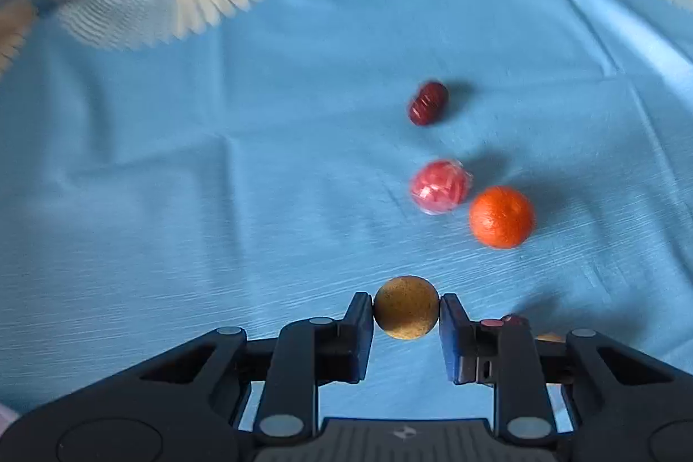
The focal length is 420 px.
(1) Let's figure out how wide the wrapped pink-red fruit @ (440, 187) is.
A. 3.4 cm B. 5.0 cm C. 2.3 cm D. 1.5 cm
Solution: A
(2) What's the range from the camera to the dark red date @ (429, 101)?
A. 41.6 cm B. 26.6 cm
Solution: B
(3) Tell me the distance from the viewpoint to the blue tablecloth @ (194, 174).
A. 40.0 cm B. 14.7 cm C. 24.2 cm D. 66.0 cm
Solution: C
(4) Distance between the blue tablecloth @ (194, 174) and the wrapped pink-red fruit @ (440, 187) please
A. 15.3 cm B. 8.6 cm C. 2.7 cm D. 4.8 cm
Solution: A
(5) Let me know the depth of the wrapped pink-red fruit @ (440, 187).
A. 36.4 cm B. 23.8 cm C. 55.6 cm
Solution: B
